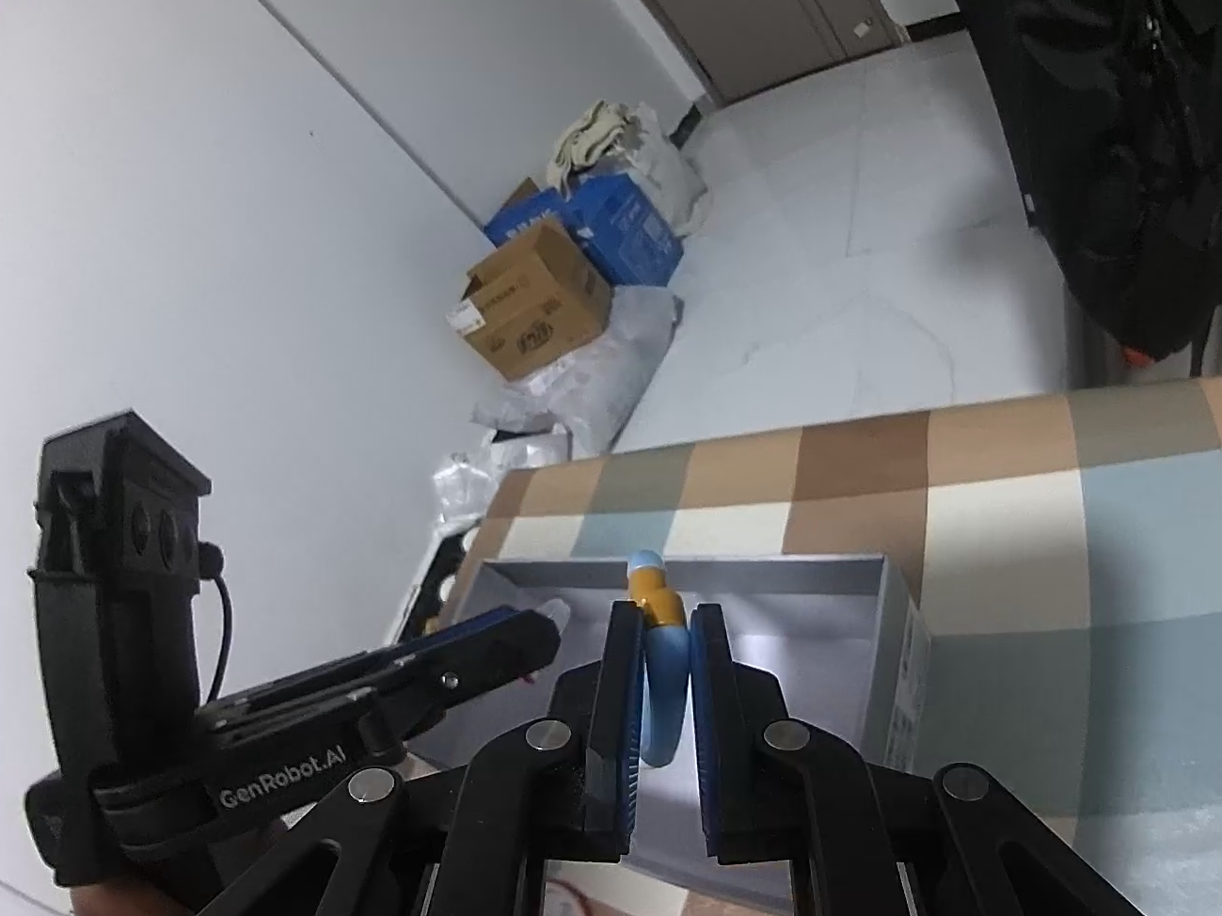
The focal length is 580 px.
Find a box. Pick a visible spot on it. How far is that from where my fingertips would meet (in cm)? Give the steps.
Where the fingertips would meet: pixel (672, 630), depth ~ 12.9 cm
Box: pixel (534, 302), depth ~ 107.5 cm
Forward = object depth - fingertip depth = 107.5 - 12.9 = 94.6 cm
Right of the fingertips ~ -25.9 cm
Down from the fingertips ~ -36.3 cm
Straight-line distance = sqrt(forward**2 + right**2 + down**2) = sqrt(94.6**2 + (-25.9)**2 + (-36.3)**2) = 104.6 cm
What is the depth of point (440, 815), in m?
0.062
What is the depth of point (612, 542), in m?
0.307
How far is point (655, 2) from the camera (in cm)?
178.4
